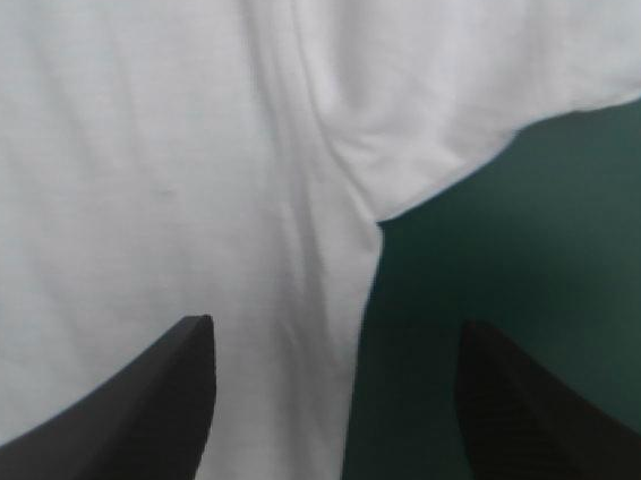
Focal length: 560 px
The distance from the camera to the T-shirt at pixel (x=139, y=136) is 5.7 inches.
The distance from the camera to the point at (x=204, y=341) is 4.4 inches.
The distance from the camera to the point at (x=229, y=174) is 5.6 inches.
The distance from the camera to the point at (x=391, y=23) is 5.0 inches.
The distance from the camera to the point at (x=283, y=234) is 5.6 inches.
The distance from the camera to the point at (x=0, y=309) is 6.3 inches.
